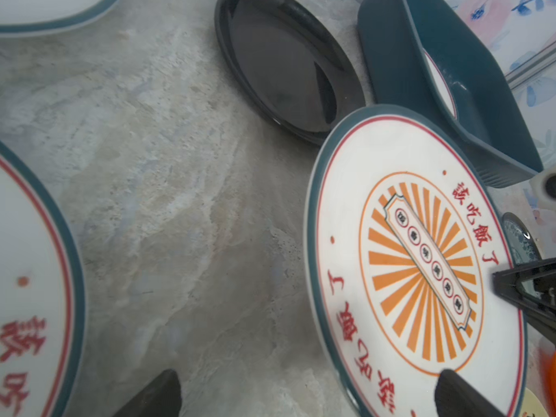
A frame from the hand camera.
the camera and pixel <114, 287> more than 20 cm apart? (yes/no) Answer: No.
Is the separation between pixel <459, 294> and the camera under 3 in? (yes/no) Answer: No.
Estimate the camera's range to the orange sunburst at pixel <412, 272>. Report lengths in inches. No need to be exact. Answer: 6 in.
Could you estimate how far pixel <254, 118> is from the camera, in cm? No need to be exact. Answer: 21 cm.
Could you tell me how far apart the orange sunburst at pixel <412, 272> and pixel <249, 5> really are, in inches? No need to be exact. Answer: 9 in.
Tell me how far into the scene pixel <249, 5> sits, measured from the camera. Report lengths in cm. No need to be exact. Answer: 23 cm.
